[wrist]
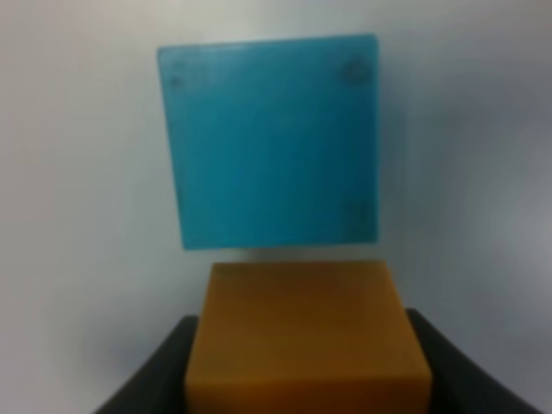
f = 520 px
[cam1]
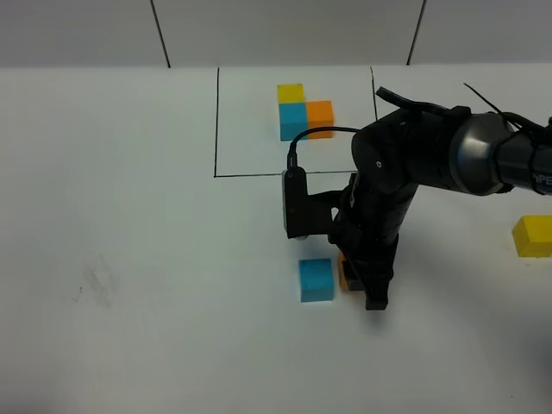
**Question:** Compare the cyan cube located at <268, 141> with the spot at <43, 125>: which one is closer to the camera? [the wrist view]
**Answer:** The cyan cube located at <268, 141>.

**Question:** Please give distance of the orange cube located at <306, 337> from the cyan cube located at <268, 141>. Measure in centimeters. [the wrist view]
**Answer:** 4cm.

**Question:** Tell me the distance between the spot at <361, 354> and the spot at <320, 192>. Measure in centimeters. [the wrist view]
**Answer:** 3cm.

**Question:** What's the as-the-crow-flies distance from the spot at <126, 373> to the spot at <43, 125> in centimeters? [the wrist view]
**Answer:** 8cm.

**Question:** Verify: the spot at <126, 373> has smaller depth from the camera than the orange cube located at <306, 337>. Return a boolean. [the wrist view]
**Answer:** False

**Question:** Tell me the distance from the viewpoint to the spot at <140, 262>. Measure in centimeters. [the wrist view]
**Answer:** 15cm.

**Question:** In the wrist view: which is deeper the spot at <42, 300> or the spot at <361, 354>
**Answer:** The spot at <42, 300>.

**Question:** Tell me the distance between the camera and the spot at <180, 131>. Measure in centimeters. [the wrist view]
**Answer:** 10cm.

